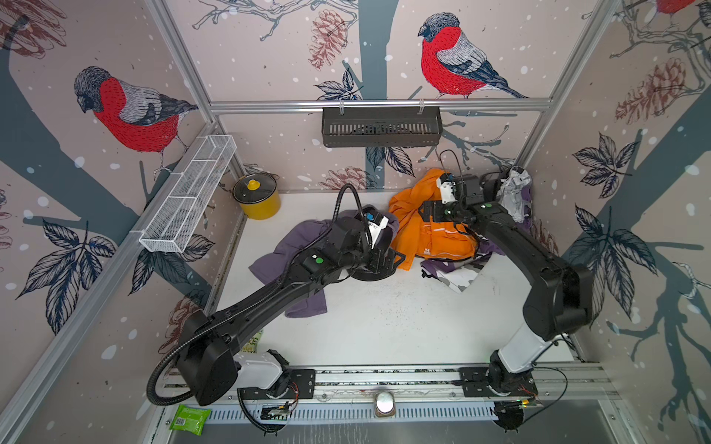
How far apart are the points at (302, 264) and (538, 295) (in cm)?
44.1
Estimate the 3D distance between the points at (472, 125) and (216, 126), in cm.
95.7
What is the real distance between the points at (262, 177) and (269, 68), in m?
0.423
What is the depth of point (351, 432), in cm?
67.8
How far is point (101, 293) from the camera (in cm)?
54.2
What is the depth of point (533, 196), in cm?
106.8
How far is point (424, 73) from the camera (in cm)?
90.2
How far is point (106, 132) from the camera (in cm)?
60.3
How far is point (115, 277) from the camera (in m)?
0.574
